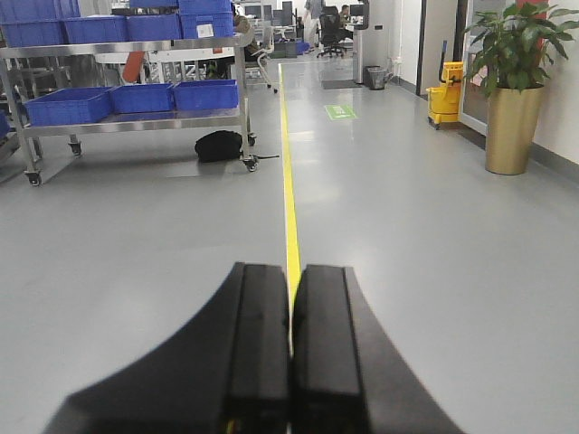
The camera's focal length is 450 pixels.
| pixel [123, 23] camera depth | 278 cm. |
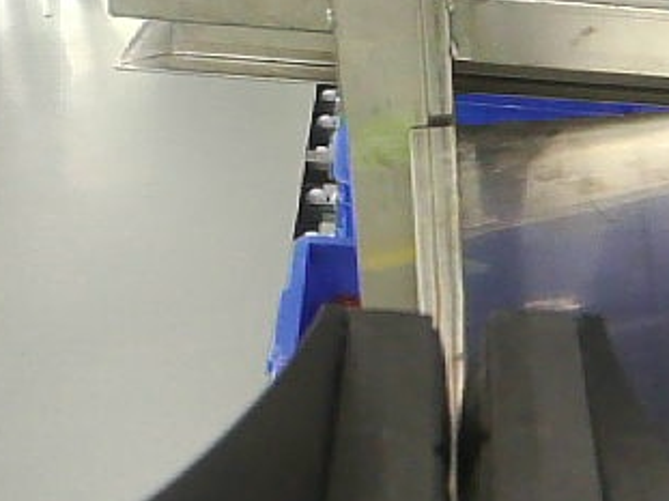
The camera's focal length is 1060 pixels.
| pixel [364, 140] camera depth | 58 cm. |
